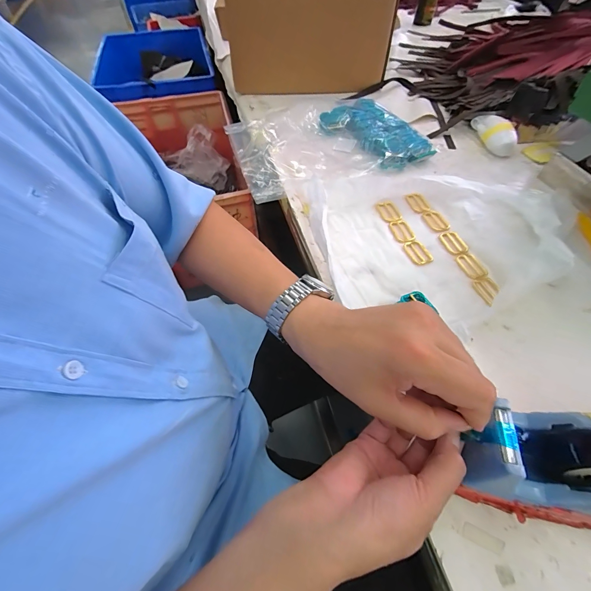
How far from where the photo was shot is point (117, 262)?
7.75 inches

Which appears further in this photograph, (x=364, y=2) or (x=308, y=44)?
(x=308, y=44)

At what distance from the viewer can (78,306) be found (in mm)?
177

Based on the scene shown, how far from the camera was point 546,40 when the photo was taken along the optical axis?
720mm

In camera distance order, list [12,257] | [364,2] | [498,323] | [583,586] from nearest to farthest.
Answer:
[12,257] < [583,586] < [498,323] < [364,2]

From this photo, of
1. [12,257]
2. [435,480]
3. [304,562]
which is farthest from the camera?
[435,480]

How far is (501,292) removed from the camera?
0.400 m

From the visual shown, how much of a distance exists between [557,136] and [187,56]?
226.4cm

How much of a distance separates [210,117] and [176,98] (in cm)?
19.2

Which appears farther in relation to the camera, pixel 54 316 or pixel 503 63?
pixel 503 63

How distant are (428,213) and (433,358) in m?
0.385

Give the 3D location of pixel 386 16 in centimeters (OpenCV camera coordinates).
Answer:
(19.8, -60.3, 64.4)

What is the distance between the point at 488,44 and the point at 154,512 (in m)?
1.217

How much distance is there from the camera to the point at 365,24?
0.654 m

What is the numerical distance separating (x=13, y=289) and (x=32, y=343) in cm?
3.0

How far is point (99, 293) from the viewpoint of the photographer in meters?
0.187

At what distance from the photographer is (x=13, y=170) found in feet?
0.501

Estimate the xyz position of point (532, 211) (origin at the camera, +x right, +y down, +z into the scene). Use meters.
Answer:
(0.378, -0.133, 0.474)

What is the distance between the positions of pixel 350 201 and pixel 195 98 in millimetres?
1499

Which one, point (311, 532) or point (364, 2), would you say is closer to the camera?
point (311, 532)

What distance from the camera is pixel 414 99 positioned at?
74.7 cm

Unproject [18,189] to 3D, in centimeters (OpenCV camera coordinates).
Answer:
(-14.4, -5.5, 15.4)

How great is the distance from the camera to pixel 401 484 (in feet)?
0.686
